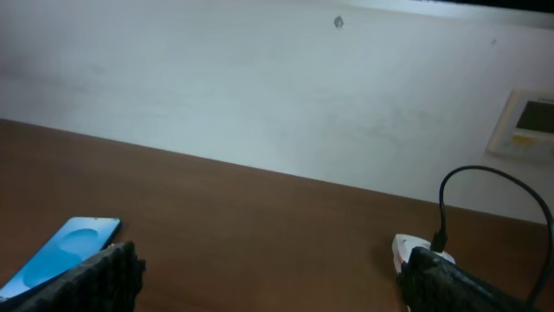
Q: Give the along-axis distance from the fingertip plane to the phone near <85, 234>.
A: About 23.5 cm.
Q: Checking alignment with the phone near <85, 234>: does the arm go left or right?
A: Left.
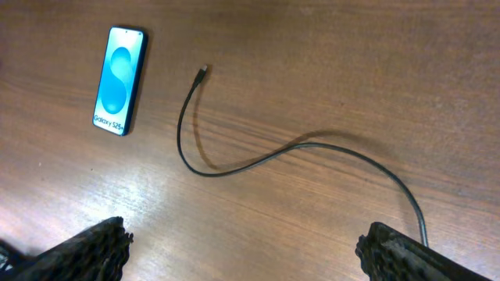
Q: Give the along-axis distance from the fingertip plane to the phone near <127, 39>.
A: About 33.3 cm.
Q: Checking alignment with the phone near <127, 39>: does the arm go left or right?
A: Left.
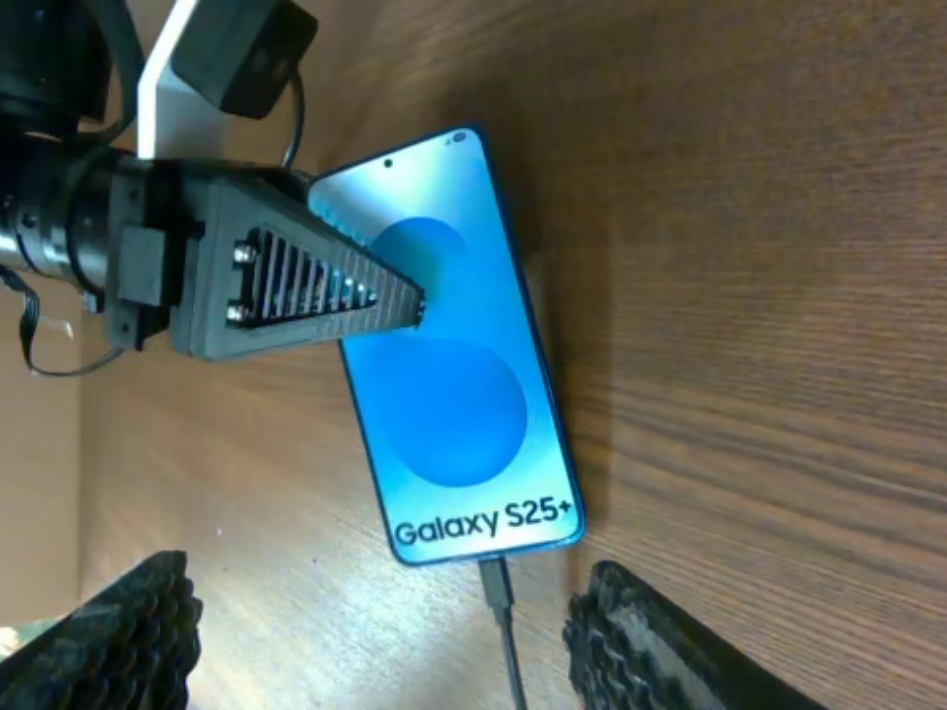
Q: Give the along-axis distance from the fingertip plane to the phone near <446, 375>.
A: About 14.2 cm.
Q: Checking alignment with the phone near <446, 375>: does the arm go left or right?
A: Right.
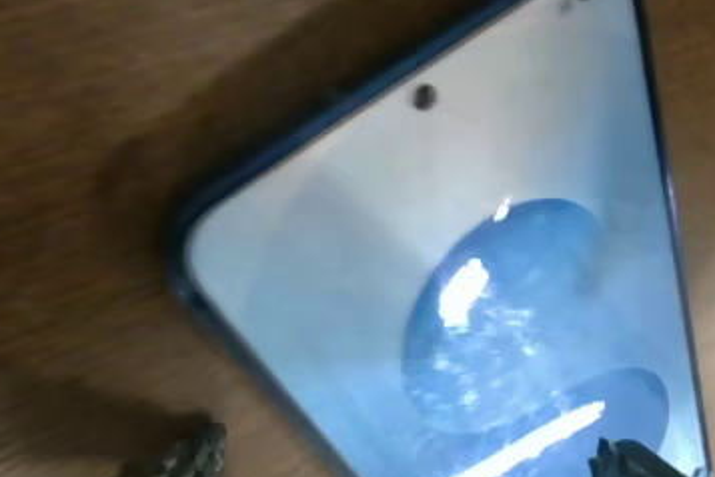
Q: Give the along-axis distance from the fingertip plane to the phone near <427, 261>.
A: About 1.6 cm.
